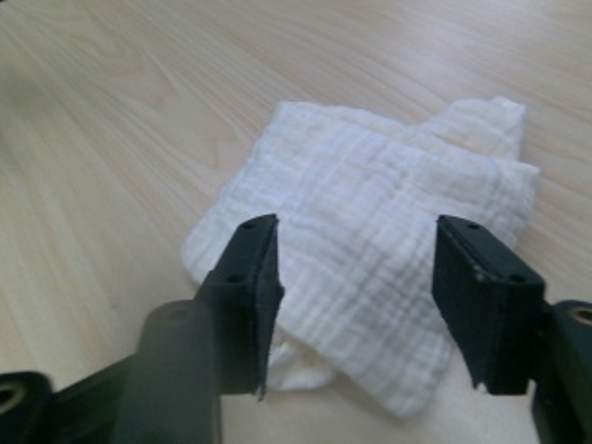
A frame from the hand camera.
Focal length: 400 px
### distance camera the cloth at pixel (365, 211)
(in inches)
6.2 in

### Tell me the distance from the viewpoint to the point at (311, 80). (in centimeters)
27.5 cm

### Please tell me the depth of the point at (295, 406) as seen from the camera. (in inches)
6.4 in

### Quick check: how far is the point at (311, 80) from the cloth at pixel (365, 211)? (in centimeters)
15.1 cm

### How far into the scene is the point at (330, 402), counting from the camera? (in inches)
6.3 in

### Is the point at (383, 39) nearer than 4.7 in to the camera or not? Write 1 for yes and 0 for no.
0

